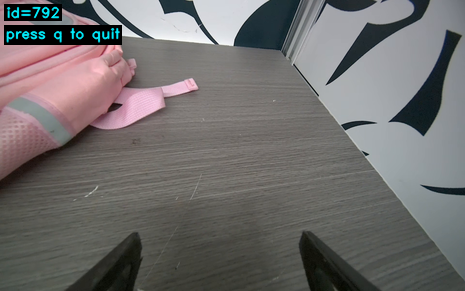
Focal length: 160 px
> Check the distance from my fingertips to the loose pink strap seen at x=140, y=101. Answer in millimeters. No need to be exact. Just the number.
173
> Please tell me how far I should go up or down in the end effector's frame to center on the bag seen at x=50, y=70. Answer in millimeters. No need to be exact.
79 up
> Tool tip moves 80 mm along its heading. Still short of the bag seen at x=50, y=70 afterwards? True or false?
true
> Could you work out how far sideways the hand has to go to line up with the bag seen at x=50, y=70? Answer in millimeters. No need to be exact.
156 left
